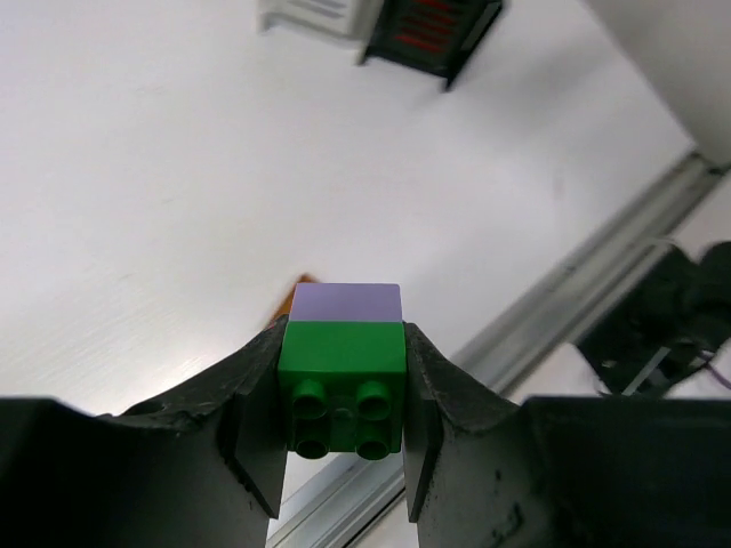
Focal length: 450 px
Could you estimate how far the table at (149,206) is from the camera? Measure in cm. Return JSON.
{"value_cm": 40.6}

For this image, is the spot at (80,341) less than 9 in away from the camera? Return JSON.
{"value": false}

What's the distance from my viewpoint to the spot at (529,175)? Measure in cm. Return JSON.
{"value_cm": 51.7}

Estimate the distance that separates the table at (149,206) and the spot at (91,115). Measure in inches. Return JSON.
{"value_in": 4.0}

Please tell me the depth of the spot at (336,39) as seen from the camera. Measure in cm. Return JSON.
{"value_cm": 48.2}

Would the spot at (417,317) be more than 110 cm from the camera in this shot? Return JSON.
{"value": false}

